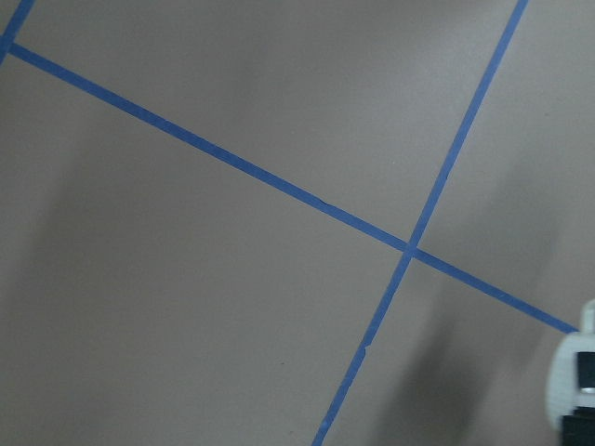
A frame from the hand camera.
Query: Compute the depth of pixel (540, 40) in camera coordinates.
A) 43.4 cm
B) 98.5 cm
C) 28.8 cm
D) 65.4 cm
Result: A
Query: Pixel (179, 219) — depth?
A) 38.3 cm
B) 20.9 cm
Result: A
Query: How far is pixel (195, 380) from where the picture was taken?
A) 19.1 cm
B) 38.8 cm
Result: B
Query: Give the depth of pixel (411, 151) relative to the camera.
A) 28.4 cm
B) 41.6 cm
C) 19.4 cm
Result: B
